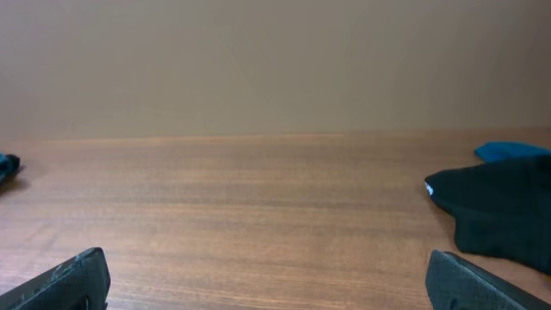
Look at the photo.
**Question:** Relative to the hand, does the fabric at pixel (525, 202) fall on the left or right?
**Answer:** Relative to the gripper, the fabric at pixel (525, 202) is on the right.

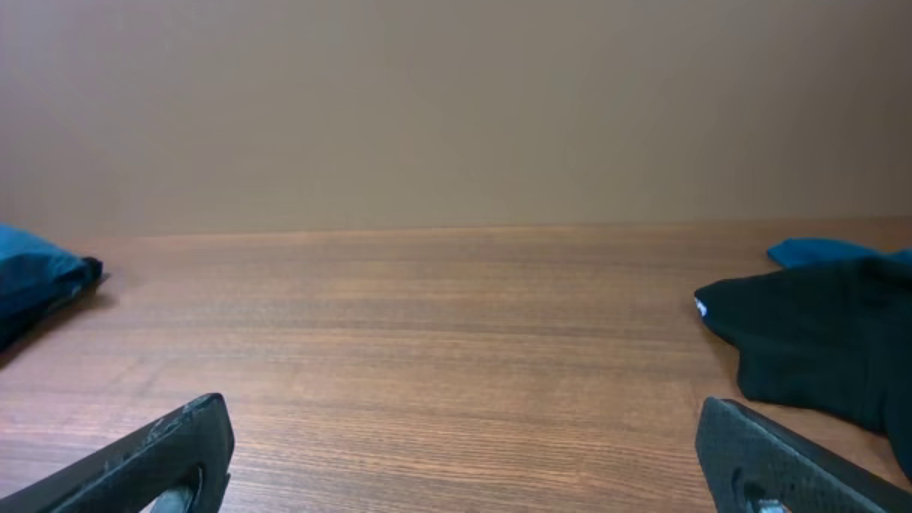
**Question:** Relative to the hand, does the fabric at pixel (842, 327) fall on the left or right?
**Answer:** Relative to the gripper, the fabric at pixel (842, 327) is on the right.

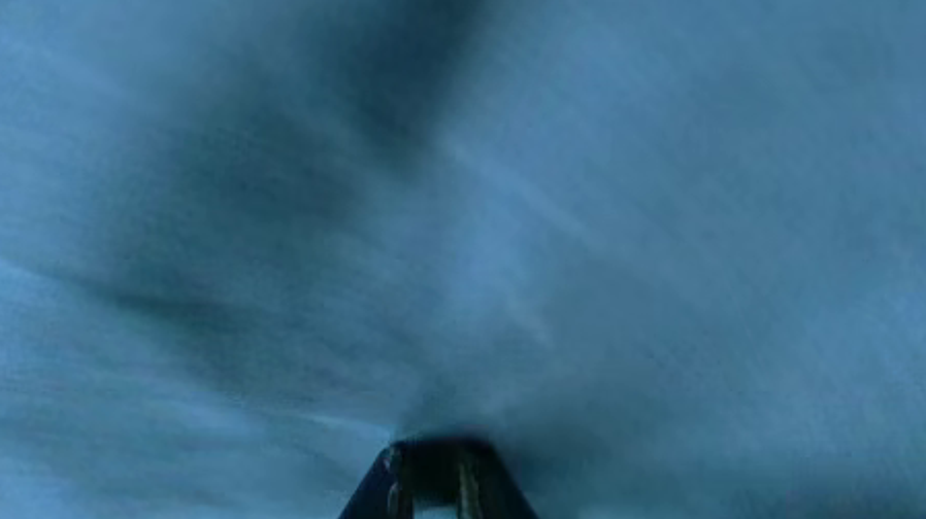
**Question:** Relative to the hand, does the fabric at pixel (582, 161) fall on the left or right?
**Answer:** Relative to the gripper, the fabric at pixel (582, 161) is on the right.

